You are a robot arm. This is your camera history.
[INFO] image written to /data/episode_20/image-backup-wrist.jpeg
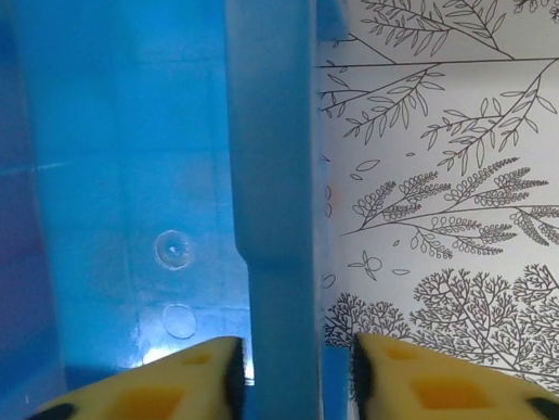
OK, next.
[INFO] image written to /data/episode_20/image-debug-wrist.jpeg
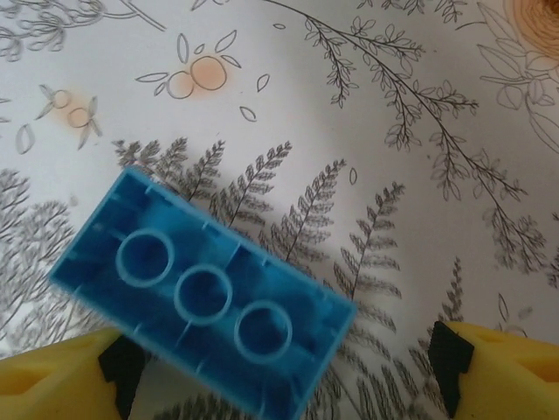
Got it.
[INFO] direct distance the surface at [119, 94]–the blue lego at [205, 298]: 0.073 metres
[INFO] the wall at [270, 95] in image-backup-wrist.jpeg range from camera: 0.060 metres
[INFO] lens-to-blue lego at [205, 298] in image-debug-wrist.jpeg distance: 0.081 metres
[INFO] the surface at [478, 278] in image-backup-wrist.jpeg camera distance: 0.163 metres
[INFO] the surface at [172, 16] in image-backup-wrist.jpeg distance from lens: 0.162 metres
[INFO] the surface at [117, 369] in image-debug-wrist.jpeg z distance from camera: 0.081 metres
